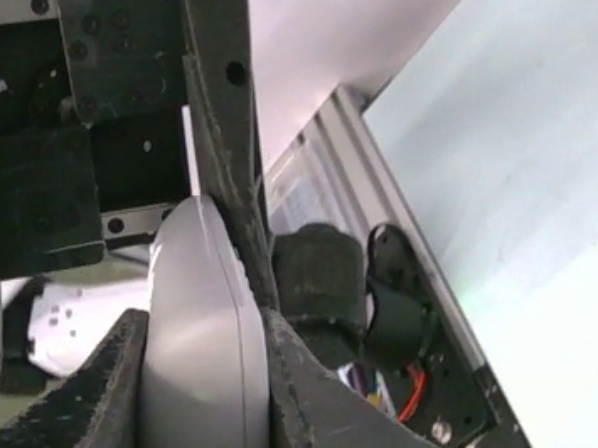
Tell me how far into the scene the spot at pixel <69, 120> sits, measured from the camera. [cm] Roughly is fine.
25
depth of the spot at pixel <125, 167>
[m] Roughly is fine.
0.26
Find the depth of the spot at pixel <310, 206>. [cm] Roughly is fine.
75
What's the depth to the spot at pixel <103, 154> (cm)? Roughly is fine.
25
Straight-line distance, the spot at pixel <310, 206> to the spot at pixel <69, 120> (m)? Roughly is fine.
0.52
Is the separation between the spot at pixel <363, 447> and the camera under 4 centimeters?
No.
